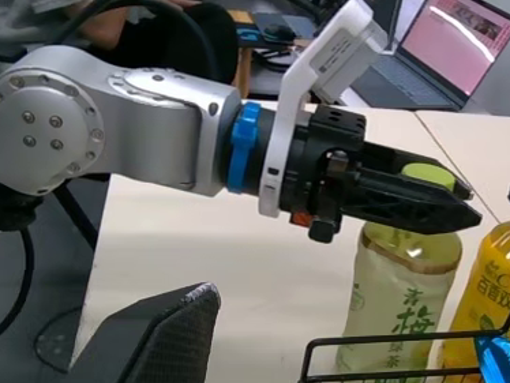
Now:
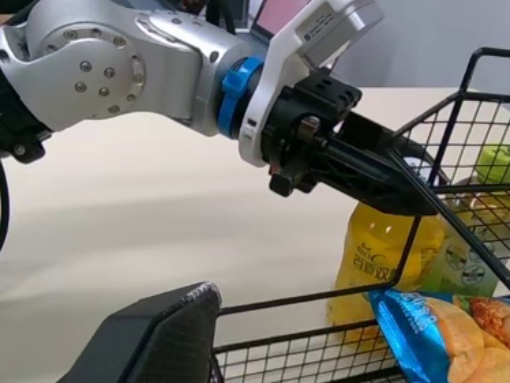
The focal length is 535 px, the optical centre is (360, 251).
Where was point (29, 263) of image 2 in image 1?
[151, 269]
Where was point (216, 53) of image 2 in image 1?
moved
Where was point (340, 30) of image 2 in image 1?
moved
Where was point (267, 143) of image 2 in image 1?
moved
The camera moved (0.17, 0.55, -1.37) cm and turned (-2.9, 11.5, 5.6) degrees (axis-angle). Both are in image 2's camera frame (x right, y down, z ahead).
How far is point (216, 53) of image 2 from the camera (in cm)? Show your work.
Match in image 1: it moved, so can't triangulate
Depth ≈ 30.0 cm
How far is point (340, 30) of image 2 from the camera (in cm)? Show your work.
Match in image 1: it moved, so can't triangulate
Depth ≈ 27.6 cm
